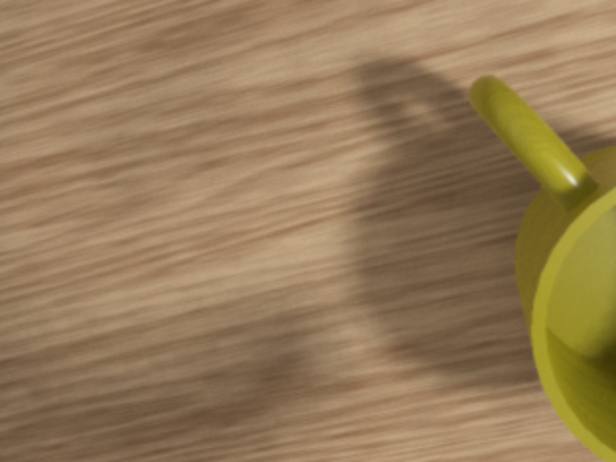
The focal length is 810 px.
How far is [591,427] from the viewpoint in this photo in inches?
7.03

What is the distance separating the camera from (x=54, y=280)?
0.929 feet

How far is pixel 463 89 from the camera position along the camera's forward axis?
0.25 meters

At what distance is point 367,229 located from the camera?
25.9 cm

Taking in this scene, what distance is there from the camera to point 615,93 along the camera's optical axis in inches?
9.33

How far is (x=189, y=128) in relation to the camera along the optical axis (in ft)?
0.87

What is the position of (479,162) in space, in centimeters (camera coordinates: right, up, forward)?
(5.3, 2.1, 24.8)

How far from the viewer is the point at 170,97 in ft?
0.87

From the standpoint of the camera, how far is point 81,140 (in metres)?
0.27

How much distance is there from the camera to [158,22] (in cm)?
26.2
